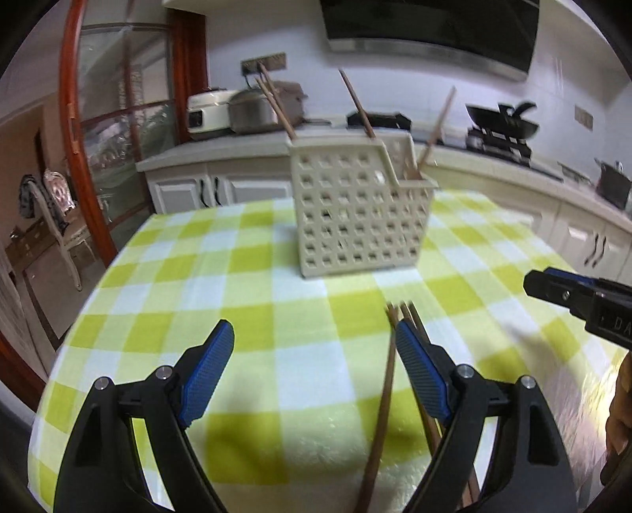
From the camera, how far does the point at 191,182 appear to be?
0.769 meters

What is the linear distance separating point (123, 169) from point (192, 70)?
0.702 metres

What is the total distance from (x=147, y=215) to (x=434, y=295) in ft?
4.363

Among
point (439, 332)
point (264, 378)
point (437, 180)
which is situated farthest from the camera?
point (437, 180)

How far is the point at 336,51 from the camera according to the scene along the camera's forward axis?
79.1 cm

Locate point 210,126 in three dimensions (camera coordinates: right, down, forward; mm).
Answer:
(-454, -578, 876)

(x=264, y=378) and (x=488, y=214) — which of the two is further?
(x=488, y=214)

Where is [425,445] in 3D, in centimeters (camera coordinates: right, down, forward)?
(7.7, 12.9, 12.0)

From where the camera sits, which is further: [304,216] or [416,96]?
[416,96]

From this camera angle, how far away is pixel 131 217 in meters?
0.942

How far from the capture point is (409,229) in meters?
0.248

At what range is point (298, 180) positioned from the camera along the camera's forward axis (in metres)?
0.204

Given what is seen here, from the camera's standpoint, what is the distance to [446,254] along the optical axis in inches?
11.90

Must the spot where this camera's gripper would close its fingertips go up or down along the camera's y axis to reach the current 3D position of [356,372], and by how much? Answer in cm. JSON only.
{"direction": "down", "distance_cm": 5.5}

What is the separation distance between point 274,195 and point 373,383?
2.094 feet

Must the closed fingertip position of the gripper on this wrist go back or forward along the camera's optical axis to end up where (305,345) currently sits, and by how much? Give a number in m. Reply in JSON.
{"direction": "forward", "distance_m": 0.072}

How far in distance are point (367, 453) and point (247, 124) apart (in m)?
0.952

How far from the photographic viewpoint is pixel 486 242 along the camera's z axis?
32.5 centimetres

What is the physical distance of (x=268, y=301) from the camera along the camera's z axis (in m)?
0.248

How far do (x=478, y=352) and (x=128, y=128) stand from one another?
1408 mm

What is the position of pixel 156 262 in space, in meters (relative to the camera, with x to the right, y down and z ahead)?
(-0.242, 0.004, 0.314)

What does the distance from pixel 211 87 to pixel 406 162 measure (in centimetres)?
136.8

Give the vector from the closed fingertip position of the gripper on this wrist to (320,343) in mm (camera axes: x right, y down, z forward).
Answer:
(5, 38, 73)

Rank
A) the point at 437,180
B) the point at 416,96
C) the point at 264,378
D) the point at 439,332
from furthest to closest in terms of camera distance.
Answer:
the point at 416,96 > the point at 437,180 > the point at 439,332 > the point at 264,378

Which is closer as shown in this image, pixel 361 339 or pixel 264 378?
pixel 264 378

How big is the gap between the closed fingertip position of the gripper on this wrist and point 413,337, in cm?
5.5

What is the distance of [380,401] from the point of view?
155 millimetres
